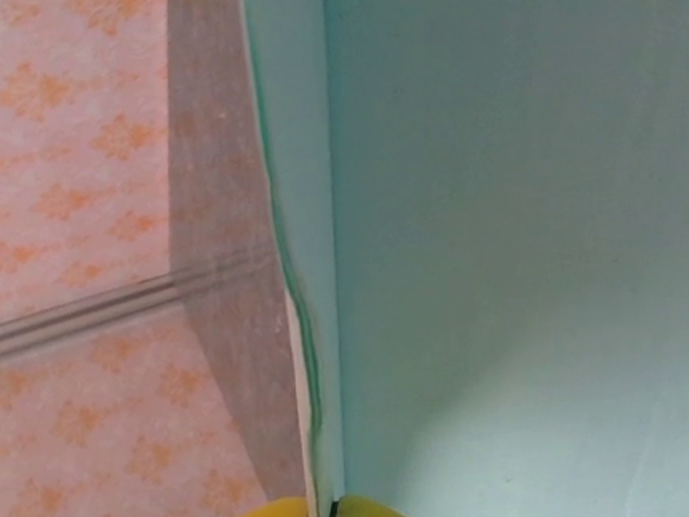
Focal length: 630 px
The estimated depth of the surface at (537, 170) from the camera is 9 cm.
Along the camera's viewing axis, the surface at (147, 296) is 77 cm out.
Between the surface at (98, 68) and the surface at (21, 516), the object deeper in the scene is the surface at (21, 516).
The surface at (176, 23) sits 43 cm from the camera.
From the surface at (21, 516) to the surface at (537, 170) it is 72 cm.
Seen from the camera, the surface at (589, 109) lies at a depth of 9 cm.
